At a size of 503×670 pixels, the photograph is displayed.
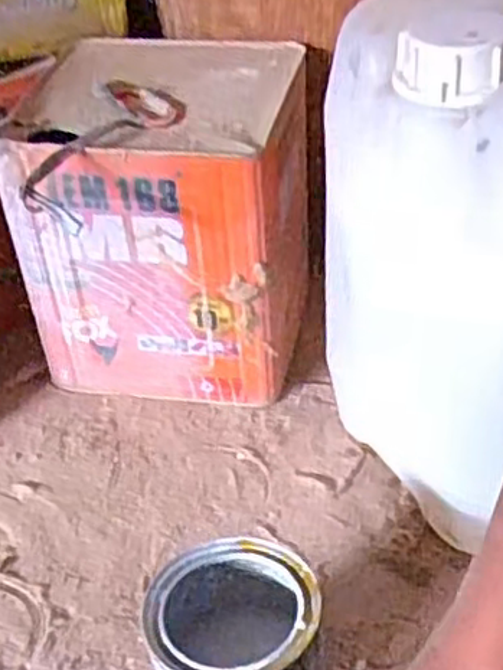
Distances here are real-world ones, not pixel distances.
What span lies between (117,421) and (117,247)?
0.176 metres

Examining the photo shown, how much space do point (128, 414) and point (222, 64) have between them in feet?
1.143

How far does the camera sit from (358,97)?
0.594 m

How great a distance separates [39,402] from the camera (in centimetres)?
87.5

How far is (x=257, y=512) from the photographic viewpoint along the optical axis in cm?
74.3

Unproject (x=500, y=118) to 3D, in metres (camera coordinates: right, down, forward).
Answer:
(0.133, -0.113, 0.484)

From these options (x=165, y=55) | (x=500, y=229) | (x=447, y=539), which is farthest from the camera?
(x=165, y=55)

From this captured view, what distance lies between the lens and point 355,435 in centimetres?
78.2

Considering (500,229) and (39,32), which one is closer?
(500,229)

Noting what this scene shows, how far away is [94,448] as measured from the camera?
82.6 cm

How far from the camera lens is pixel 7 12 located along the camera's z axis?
903 millimetres

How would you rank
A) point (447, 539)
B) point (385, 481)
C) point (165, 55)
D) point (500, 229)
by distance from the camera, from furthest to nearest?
point (165, 55) → point (385, 481) → point (447, 539) → point (500, 229)

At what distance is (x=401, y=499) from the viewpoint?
2.408 ft

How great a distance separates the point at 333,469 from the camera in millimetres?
774

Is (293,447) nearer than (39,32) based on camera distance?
Yes

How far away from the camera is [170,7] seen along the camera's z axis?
984 millimetres

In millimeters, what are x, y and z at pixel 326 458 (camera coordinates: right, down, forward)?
(68, 112, 785)

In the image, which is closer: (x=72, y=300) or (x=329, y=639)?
(x=329, y=639)

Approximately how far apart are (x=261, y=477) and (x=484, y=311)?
301mm

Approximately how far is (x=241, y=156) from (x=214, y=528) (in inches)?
12.05

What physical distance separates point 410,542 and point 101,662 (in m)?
0.258

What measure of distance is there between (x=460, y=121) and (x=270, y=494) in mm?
364

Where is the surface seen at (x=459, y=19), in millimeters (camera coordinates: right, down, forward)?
(121, -182, 538)
